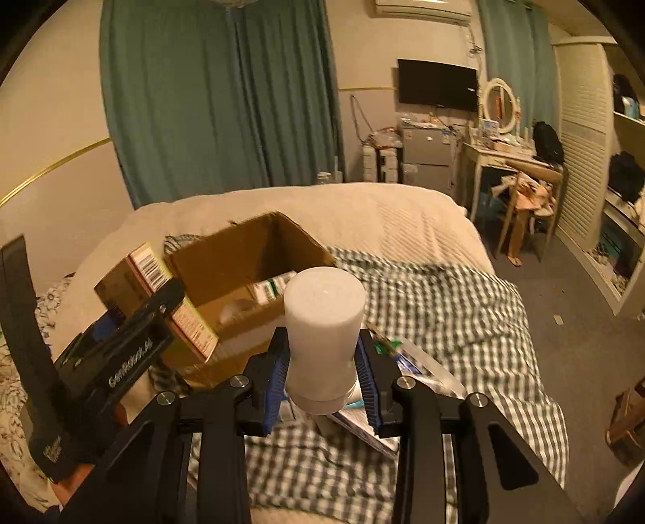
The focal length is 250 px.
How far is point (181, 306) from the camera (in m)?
0.17
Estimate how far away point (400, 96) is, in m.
1.73
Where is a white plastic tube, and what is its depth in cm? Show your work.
Position in the image: (323, 299)
Endpoints: (289, 340), (356, 340)
Span in pixels = 356 − 289 = 67 px
Real span ≈ 2.8 cm
Distance from the camera = focal length × real span ÷ span in pixels = 250 × 2.8 ÷ 67 = 10.4 cm
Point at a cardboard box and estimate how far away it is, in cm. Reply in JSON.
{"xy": [218, 270], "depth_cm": 48.9}
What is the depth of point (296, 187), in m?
0.84
